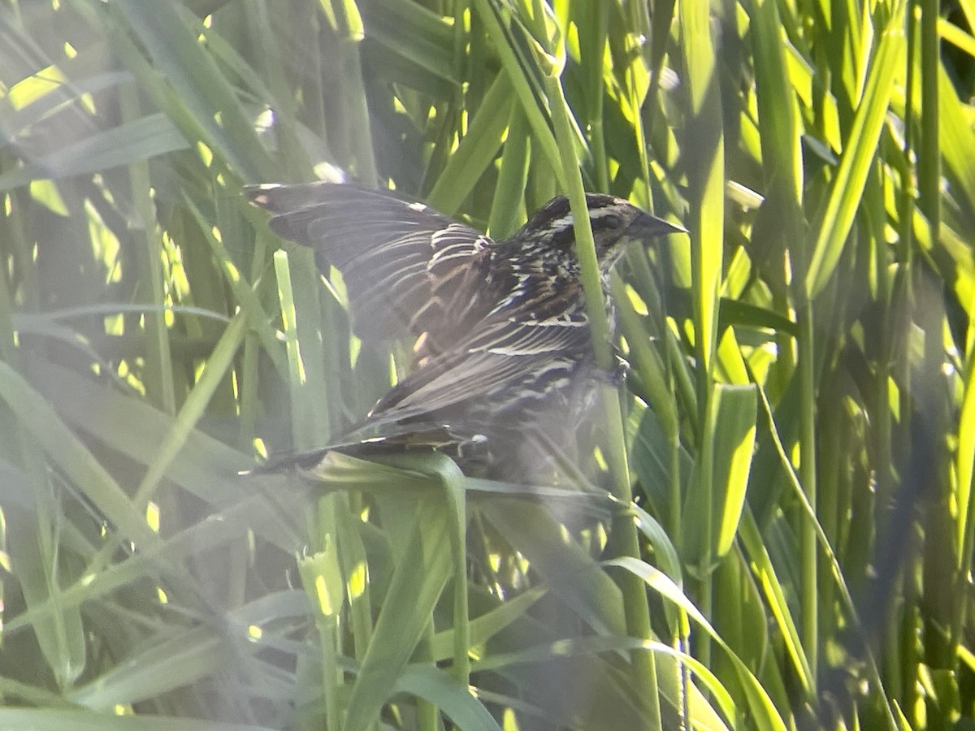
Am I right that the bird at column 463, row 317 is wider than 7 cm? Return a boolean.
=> true
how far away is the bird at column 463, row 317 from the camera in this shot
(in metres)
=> around 0.537 m
